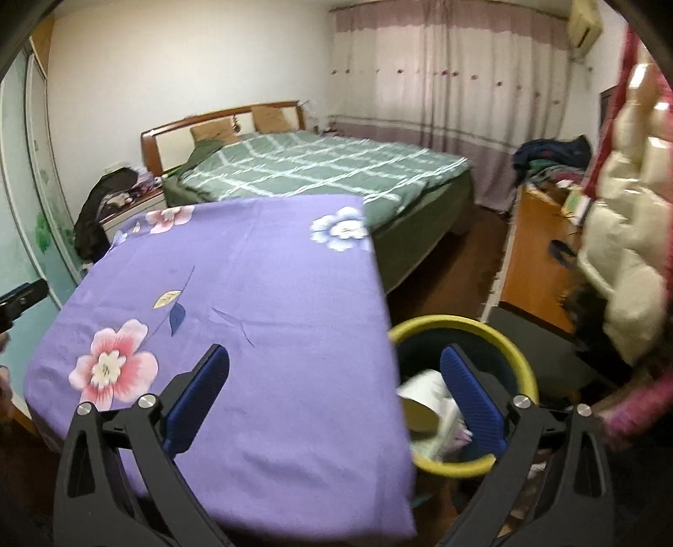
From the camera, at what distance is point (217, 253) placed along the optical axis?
1.391ft

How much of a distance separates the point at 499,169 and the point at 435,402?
9.056 ft

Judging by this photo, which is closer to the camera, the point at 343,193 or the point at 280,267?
the point at 280,267

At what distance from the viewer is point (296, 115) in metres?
2.72

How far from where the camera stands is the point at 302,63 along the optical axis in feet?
7.99

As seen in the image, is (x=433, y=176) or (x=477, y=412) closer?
(x=477, y=412)

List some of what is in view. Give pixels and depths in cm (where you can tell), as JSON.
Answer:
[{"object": "purple flowered cloth", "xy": [252, 316], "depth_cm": 30.7}, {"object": "hanging cream jacket", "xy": [622, 210]}, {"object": "green checked cover", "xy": [319, 168], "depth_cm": 150.4}]

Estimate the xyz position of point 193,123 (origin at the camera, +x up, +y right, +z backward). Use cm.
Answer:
(144.0, -133.3, -188.5)

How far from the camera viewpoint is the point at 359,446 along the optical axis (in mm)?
181

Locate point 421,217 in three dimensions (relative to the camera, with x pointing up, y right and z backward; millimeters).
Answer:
(271, 415, -1151)

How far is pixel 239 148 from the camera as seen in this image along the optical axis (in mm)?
1977

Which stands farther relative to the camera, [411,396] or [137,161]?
[137,161]

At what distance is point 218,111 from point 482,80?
2758 millimetres

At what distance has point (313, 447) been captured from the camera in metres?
0.18

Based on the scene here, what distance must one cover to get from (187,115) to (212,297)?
2.49m

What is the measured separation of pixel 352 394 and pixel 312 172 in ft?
4.58

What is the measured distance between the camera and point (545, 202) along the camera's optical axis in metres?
1.19

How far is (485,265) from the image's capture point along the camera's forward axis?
169.6 cm
